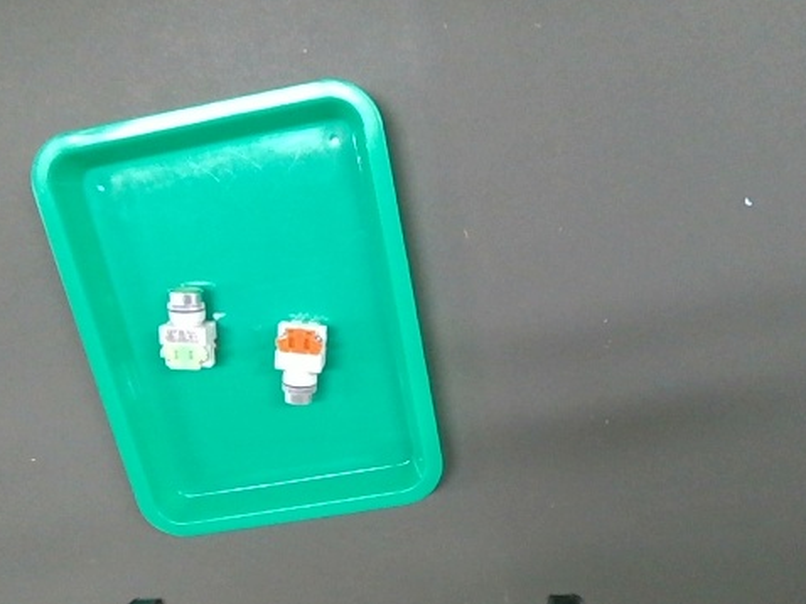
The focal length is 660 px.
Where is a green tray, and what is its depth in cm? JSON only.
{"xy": [255, 199], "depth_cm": 50.3}
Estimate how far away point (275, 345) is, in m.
0.511
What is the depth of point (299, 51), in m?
0.470
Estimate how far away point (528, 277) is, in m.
0.515
